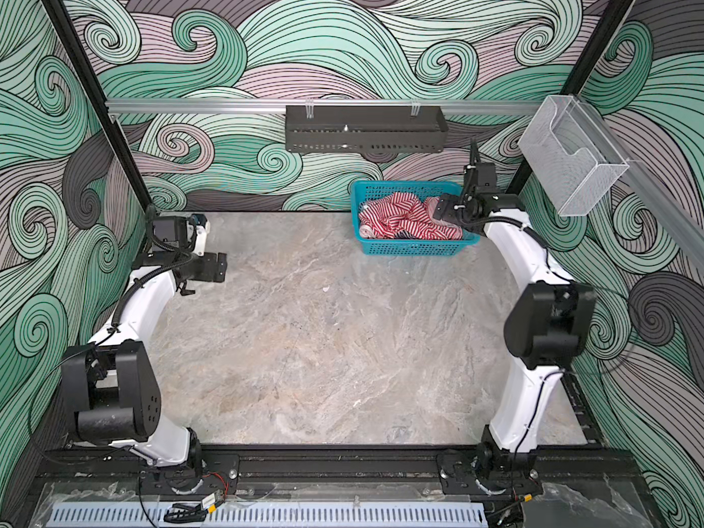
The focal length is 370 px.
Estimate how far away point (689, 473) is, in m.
0.662
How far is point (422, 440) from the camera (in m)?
0.793
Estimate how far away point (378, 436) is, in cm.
80.3
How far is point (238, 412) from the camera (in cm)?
83.2
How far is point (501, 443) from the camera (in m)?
0.641
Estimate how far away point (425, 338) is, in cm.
94.6
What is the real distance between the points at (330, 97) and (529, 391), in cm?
78.4
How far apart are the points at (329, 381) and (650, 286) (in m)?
0.693
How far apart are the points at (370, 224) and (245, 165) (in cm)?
42.5
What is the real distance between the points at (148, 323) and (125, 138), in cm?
74.3
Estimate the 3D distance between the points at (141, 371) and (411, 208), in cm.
91.9
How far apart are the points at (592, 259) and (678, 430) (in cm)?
37.1
